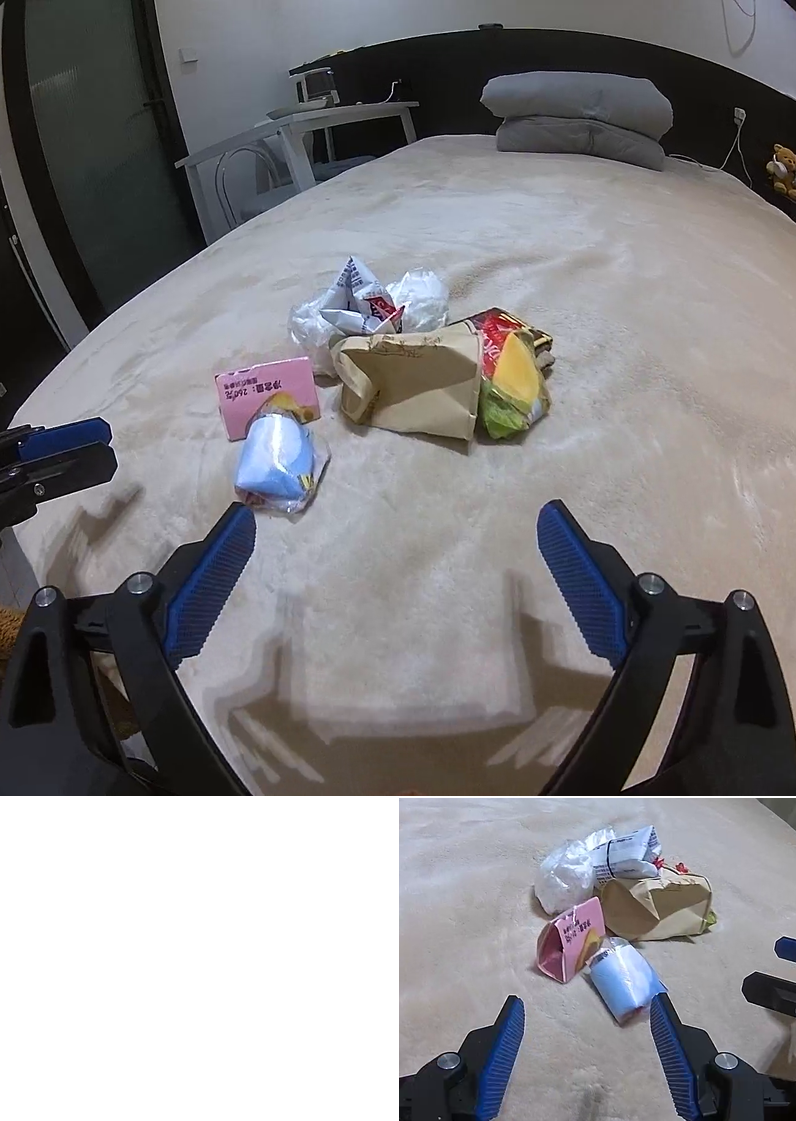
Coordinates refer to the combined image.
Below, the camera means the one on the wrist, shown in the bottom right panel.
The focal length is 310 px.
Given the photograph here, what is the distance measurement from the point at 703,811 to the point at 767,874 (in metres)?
0.236

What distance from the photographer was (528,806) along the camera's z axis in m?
0.362

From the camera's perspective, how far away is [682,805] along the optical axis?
574 millimetres

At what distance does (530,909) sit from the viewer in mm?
247

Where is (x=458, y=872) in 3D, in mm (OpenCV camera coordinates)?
(-122, -74, 242)

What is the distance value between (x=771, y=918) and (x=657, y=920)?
224 mm

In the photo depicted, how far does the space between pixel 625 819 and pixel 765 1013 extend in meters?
0.315

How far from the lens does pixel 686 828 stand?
0.470 m

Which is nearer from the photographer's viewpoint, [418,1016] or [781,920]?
[418,1016]

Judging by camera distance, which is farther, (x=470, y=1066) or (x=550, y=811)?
(x=550, y=811)

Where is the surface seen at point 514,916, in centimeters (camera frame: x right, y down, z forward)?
(-6.5, -3.3, 23.4)

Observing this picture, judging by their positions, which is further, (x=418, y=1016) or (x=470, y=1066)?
(x=418, y=1016)

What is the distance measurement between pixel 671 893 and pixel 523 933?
122 mm

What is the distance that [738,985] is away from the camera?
26.0cm

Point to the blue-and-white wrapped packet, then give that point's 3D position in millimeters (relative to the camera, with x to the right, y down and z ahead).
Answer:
(624, 981), at (17, 14, 197)

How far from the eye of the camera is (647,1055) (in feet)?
0.645

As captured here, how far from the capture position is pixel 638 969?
204 millimetres

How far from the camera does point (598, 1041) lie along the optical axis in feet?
0.616
